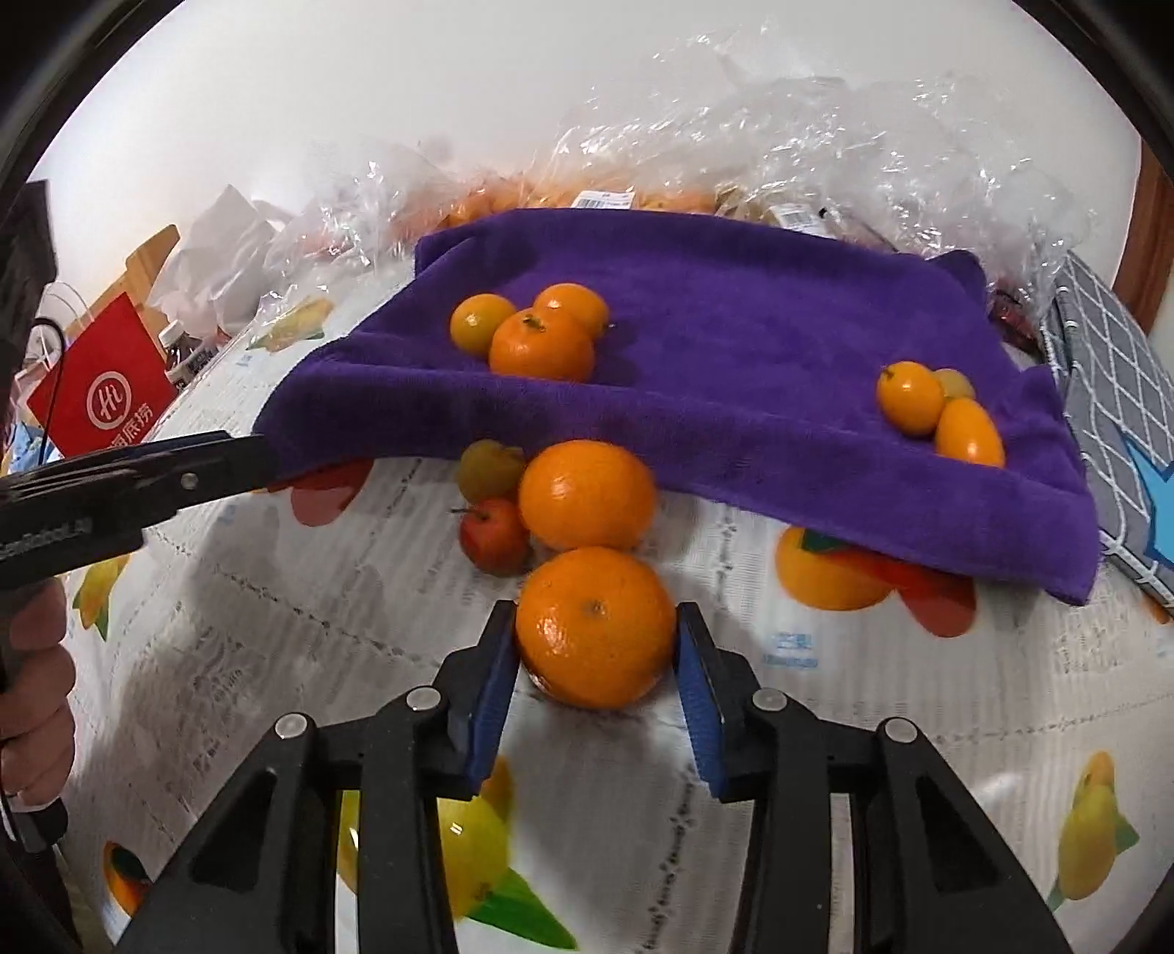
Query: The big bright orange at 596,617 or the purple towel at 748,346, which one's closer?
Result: the big bright orange
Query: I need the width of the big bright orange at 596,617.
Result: about 38 mm
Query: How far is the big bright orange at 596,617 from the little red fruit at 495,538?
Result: about 46 mm
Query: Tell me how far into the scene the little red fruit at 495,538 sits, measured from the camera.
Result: about 133 mm
